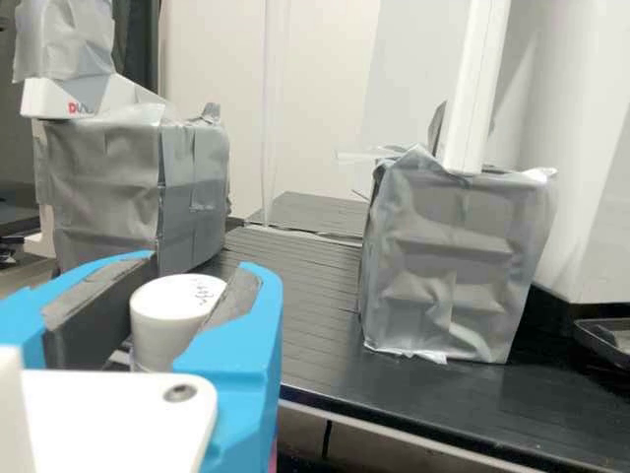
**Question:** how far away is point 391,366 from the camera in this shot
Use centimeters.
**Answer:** 24.9 cm.

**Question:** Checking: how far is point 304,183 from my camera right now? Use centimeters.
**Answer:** 113.3 cm.

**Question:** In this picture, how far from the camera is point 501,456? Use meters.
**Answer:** 0.195 m.

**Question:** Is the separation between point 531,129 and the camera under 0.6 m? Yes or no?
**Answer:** Yes.

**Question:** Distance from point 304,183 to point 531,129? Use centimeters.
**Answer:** 86.5 cm.

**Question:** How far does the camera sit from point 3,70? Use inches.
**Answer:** 33.9 in.

